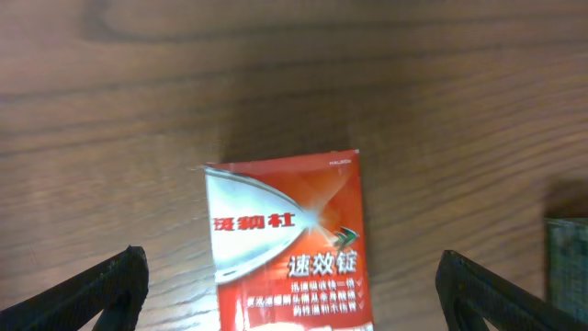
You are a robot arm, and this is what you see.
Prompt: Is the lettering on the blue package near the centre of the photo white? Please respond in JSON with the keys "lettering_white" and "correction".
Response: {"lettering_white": true, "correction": "The package is red, not blue."}

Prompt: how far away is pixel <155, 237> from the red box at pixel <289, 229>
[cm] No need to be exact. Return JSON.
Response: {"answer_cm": 8}

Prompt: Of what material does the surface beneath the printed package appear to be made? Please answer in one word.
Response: Wood

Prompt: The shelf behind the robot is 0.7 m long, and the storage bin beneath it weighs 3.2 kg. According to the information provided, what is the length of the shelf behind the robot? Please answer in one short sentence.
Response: The shelf behind the robot is 0.7 m long.

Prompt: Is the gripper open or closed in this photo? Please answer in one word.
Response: Open

